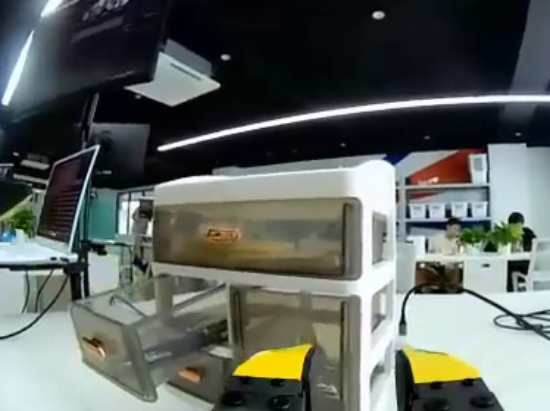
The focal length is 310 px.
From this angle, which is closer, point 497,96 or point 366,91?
point 497,96

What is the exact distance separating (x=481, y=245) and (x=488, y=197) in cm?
202.8

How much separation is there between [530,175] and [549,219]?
81.8 centimetres

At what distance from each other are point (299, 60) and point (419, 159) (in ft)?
9.589

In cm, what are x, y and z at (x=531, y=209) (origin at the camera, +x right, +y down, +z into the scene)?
(397.6, 1.7, 366.4)

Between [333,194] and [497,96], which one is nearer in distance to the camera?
[333,194]

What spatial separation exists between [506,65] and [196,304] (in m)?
3.742

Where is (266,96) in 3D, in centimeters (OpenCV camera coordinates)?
(-15.7, -147.8, 405.6)

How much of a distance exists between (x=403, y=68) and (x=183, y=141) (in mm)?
3507

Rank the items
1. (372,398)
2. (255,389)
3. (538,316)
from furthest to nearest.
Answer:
(538,316) > (372,398) > (255,389)

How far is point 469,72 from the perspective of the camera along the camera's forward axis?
2.817 m

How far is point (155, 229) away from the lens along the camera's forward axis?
0.319m

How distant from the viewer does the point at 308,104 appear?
13.751 ft

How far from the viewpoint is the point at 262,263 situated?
0.793 ft

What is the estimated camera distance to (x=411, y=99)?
3.403 meters

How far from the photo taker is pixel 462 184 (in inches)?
173.78

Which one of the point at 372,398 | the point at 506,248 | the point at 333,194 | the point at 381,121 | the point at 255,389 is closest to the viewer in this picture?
the point at 255,389

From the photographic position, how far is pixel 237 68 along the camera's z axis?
11.300ft

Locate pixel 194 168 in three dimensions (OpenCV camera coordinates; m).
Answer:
(-1.652, -0.756, 6.176)

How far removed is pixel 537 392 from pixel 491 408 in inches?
11.37

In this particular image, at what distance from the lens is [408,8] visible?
211.8 centimetres

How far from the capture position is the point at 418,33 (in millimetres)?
2423

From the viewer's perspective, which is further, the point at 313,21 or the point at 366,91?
the point at 366,91
